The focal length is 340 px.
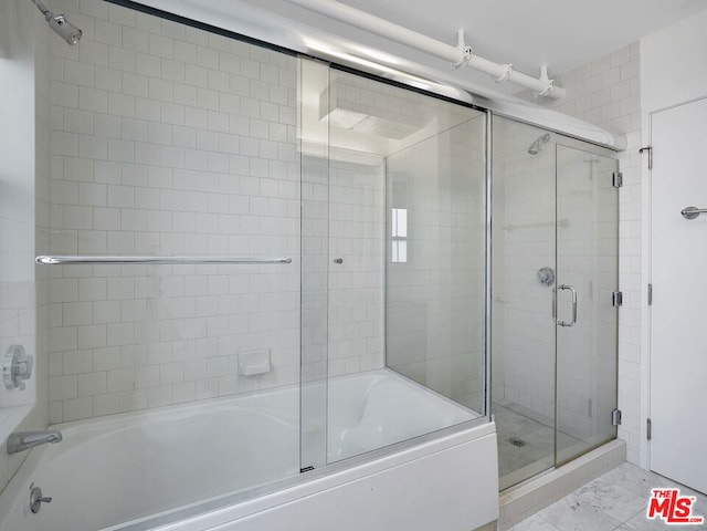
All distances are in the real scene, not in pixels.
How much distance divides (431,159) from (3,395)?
1.98 metres

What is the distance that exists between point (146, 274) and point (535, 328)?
7.08 ft

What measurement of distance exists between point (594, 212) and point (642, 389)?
3.84ft

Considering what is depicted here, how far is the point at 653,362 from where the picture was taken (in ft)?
6.99

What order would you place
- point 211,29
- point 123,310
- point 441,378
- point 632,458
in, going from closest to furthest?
point 211,29 < point 123,310 < point 441,378 < point 632,458

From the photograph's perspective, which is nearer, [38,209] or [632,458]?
[38,209]

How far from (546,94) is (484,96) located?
123 cm

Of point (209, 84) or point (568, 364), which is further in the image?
point (568, 364)

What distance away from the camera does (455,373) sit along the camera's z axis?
1873 millimetres

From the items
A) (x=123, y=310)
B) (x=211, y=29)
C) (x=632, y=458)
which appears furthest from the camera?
(x=632, y=458)

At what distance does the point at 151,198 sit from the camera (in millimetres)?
1607

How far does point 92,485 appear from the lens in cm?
137

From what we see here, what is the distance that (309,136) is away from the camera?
4.43 feet

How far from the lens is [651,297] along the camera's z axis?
7.02ft

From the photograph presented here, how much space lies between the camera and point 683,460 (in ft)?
6.52

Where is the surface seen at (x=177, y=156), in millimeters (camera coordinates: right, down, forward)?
(-849, -525, 1646)

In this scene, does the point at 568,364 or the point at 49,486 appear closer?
the point at 49,486

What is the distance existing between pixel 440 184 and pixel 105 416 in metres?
1.99

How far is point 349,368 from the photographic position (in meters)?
1.98

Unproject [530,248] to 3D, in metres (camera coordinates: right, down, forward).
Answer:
(1.08, -0.10, 2.09)

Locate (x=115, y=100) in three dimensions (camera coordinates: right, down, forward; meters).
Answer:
(-1.04, -0.72, 1.49)

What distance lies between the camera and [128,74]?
4.89 ft

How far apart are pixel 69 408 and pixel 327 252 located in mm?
1305
